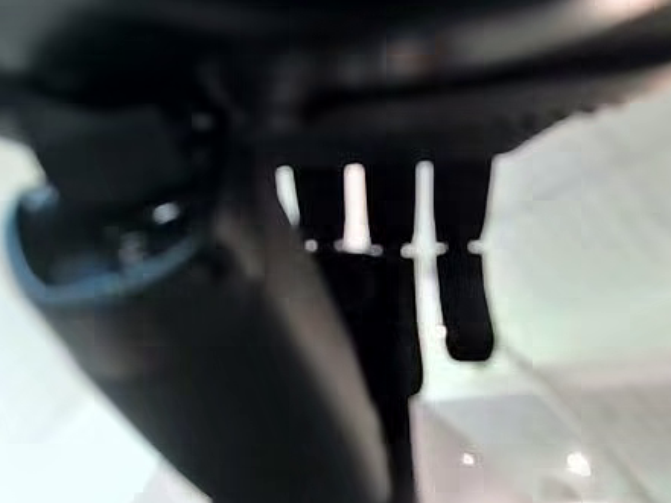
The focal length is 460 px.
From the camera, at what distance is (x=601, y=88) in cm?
6.8

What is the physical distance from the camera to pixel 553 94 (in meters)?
0.067

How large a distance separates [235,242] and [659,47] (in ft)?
0.224

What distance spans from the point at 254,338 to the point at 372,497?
4.3 centimetres

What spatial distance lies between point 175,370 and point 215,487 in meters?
0.029

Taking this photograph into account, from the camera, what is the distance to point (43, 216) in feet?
0.255

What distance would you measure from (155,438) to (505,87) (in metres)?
0.083

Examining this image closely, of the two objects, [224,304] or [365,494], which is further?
[365,494]

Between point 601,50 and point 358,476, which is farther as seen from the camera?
point 358,476

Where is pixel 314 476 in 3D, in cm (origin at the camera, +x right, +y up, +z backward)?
(-0.3, -3.8, -8.0)

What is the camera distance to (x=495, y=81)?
0.212 ft

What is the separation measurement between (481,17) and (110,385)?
0.261 feet

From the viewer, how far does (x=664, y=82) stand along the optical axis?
0.225ft

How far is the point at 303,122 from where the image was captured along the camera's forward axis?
0.209ft

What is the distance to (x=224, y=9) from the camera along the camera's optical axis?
56 mm

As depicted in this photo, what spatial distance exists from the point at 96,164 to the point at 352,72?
0.126 ft

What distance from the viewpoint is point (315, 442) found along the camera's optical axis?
0.250 feet

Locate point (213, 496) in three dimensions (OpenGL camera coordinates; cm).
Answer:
(-2.2, -4.5, -9.0)

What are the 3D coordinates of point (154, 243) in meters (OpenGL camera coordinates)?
(-0.025, 0.001, -0.067)

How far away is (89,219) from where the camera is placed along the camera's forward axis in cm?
7.4
